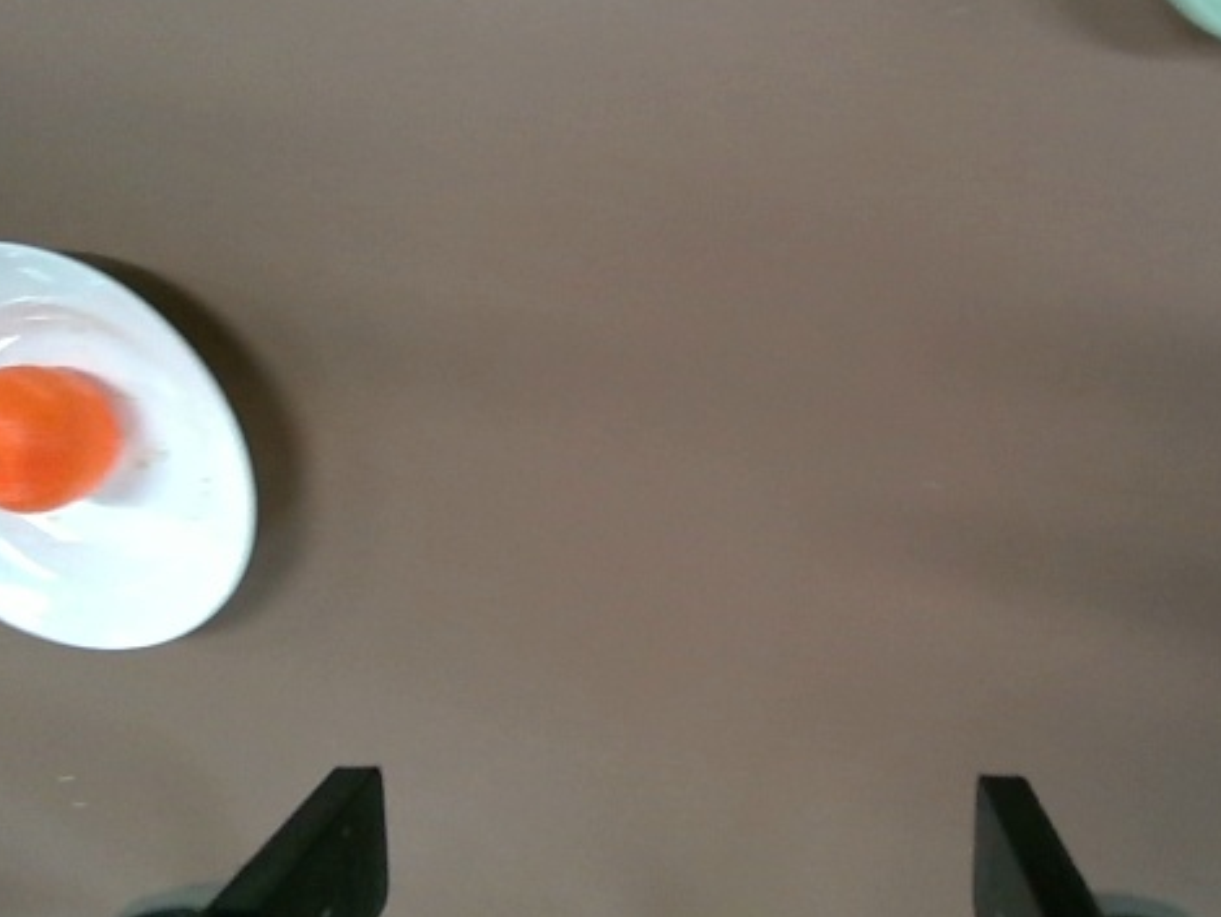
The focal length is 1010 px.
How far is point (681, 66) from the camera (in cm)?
43.9
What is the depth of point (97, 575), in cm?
55.8
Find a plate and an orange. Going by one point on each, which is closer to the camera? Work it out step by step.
Plate: at (120, 570), depth ≈ 55.7 cm
Orange: at (35, 440), depth ≈ 48.5 cm
Depths: 48.5 < 55.7
Closer to the camera: orange
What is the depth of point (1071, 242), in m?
0.442
